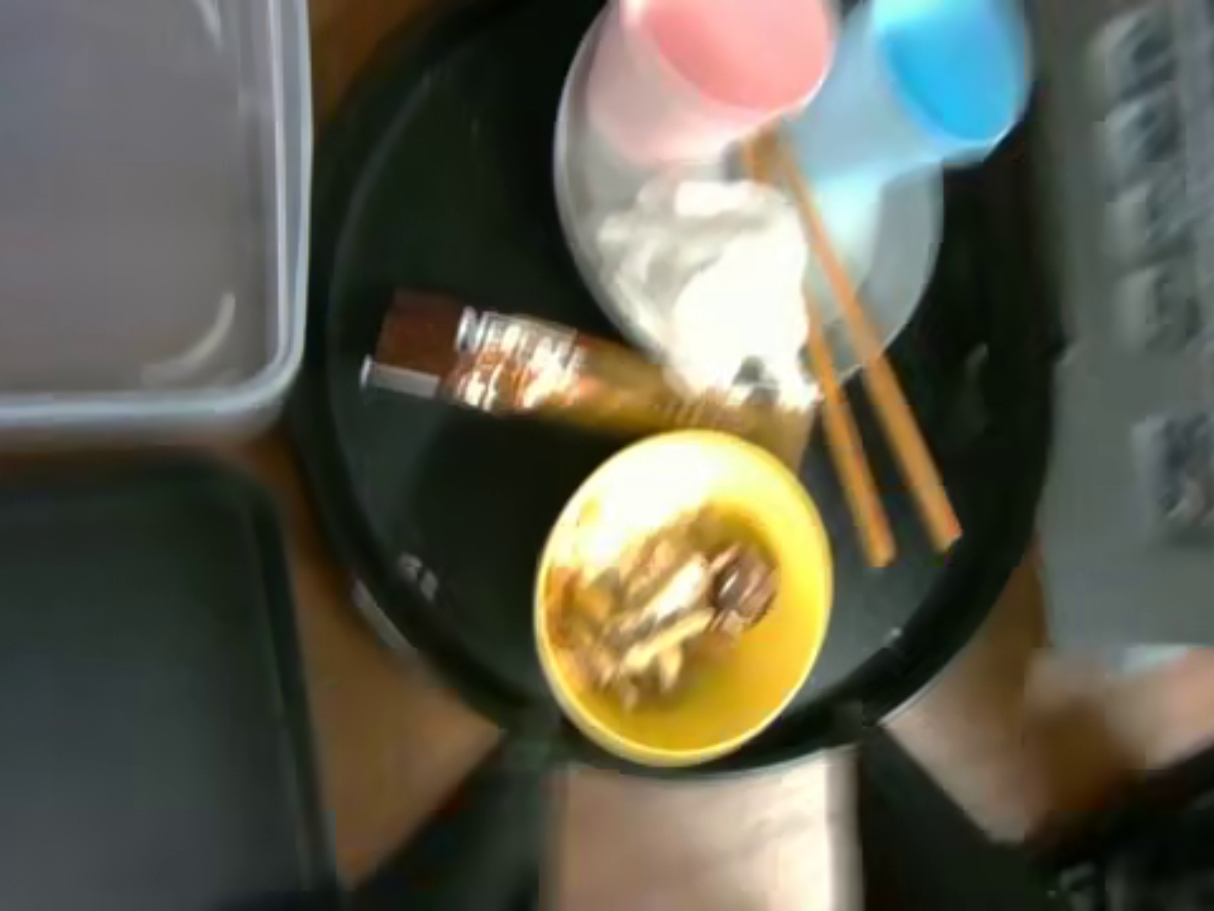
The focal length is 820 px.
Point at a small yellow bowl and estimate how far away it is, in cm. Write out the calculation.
Location: (686, 469)
Opposite edges: (581, 727), (783, 467)
Apparent size = sqrt((783 - 581)^2 + (727 - 467)^2) = 329 px
Physical size: about 12.3 cm
Depth = focal length * physical size / apparent size = 820 * 12.3 / 329 = 30.7 cm
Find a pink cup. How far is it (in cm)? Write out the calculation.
Location: (709, 64)
Opposite edges: (590, 82), (820, 82)
Apparent size = 820 - 590 = 230 px
Physical size: about 8.6 cm
Depth = focal length * physical size / apparent size = 820 * 8.6 / 230 = 30.7 cm
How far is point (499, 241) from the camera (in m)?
0.326
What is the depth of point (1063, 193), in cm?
42.6
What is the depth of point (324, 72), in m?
0.300
